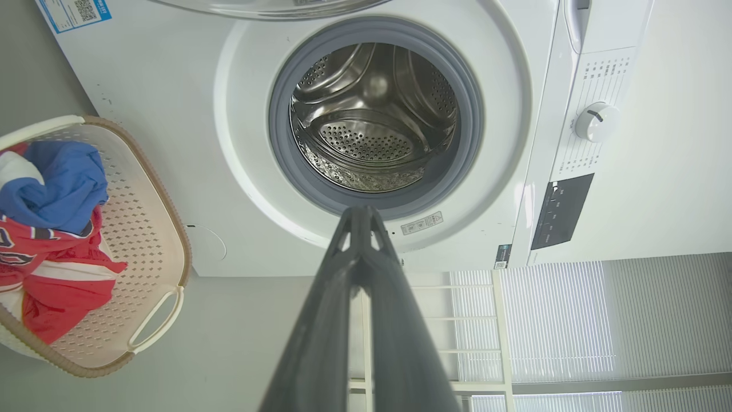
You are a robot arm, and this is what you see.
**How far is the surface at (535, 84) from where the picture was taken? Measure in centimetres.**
It's 38.0 cm away.

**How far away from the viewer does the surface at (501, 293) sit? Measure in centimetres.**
I'd estimate 173.9 cm.

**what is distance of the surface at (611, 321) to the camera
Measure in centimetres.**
152.1 cm.

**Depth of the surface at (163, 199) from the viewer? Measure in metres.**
Roughly 0.450 m from the viewpoint.

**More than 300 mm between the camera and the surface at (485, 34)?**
Yes.

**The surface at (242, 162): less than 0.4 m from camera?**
No.

